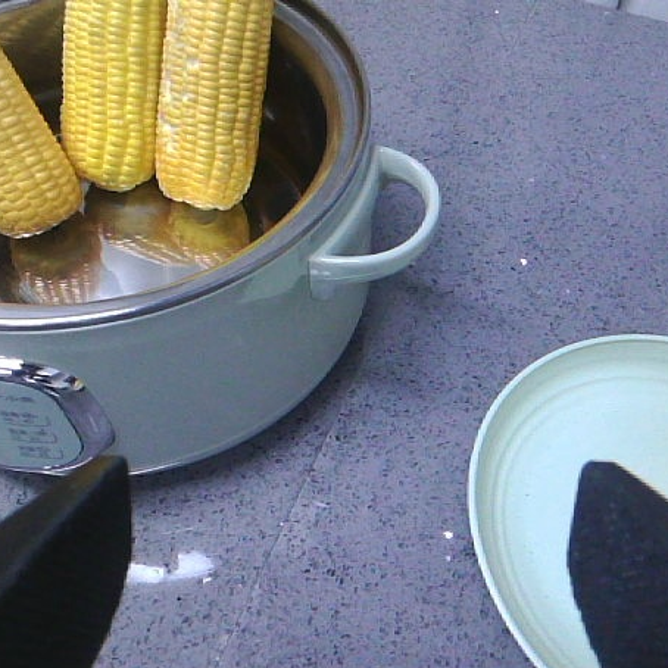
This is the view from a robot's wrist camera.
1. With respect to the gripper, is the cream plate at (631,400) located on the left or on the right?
Right
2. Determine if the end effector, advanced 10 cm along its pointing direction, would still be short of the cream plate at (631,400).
Yes
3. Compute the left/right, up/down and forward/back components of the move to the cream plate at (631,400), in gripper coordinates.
Right by 14.1 cm; down by 9.7 cm; forward by 23.3 cm
